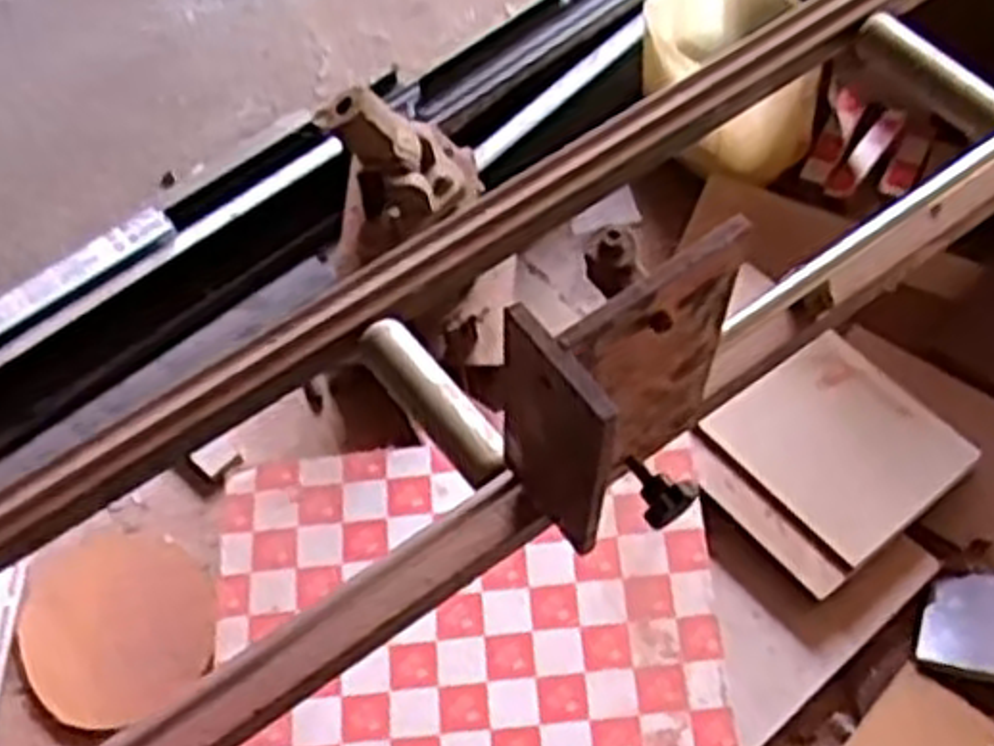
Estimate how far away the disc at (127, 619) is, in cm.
150.7
